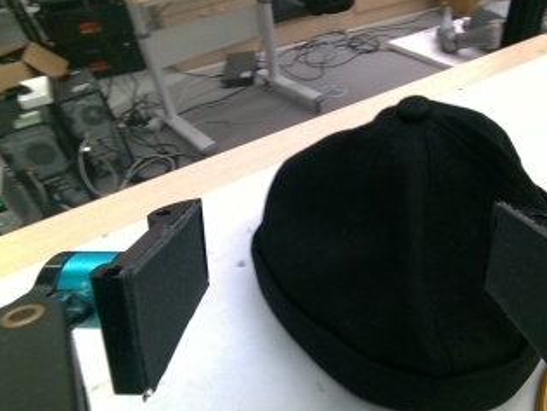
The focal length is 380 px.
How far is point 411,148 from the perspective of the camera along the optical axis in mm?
170

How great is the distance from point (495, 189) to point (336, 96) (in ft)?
6.091

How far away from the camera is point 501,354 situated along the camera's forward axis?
0.520 ft

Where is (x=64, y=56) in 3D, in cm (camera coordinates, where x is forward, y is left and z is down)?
(239.0, 125.9, -90.5)

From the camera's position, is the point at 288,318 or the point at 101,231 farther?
the point at 101,231

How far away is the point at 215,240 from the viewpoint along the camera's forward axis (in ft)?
0.971

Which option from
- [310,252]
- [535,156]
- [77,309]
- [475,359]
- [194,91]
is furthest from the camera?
[194,91]

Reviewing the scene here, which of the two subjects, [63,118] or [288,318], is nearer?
[288,318]

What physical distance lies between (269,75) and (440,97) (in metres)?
1.723

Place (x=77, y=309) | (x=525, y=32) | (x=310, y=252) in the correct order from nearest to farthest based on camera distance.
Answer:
(x=77, y=309) → (x=310, y=252) → (x=525, y=32)

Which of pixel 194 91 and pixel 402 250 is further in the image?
pixel 194 91

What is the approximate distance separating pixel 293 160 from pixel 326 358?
0.112m

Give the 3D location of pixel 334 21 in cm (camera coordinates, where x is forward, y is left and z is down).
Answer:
(264.7, -44.1, -131.3)

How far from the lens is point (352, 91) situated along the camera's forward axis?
1.951 m

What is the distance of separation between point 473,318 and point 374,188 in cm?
7.5

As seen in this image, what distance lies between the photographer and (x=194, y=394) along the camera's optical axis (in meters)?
0.207

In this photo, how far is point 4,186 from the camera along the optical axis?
1.366 metres

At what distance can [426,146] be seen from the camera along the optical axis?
17.0 centimetres

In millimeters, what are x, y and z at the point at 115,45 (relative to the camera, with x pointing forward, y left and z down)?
(2407, 972, -985)

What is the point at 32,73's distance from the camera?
6.744 feet

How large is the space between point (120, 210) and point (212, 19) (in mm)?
1575

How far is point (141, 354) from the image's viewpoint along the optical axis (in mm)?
73
